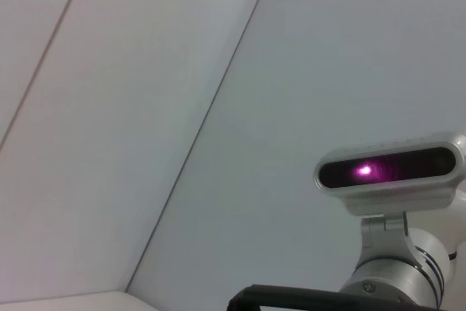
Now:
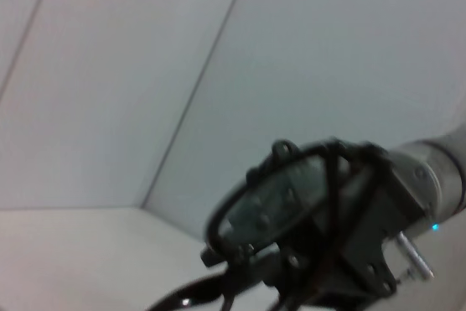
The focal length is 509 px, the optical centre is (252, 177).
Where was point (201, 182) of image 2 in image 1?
[189, 261]
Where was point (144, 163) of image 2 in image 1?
[130, 244]
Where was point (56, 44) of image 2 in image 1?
[41, 132]
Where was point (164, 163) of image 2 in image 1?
[151, 242]
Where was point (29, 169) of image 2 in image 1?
[8, 260]
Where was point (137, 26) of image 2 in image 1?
[124, 109]
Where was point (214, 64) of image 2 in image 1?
[202, 141]
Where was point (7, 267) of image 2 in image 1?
out of view
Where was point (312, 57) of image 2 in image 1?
[299, 134]
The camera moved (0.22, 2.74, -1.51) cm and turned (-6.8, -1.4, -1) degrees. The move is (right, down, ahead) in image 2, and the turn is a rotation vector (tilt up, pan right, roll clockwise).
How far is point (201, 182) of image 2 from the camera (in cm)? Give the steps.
In image 1: (189, 261)
Lens distortion: small
Corrected for the turn = (189, 261) rotated by (6.8, 1.4, 1) degrees = (201, 199)
Shift in y = 199 − 182 = 17 px
Pixels from centre = 199 − 177 = 22 px
Depth = (focal length × move down − pixels from centre × move ahead) ÷ shift = (509 × 2.74 − 22 × (-1.51)) ÷ 17 = (1394.66 − (-33.22)) ÷ 17 = 1427.88 ÷ 17 = 84.0 cm
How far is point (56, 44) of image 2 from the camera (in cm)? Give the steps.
In image 1: (41, 132)
Lens distortion: small
Corrected for the turn = (41, 132) rotated by (6.8, 1.4, 1) degrees = (53, 67)
Shift in y = 67 − 44 = 23 px
Pixels from centre = 67 − 177 = -110 px
Depth = (focal length × move down − pixels from centre × move ahead) ÷ shift = (509 × 2.74 − (-110) × (-1.51)) ÷ 23 = (1394.66 − 166.1) ÷ 23 = 1228.56 ÷ 23 = 53.4 cm
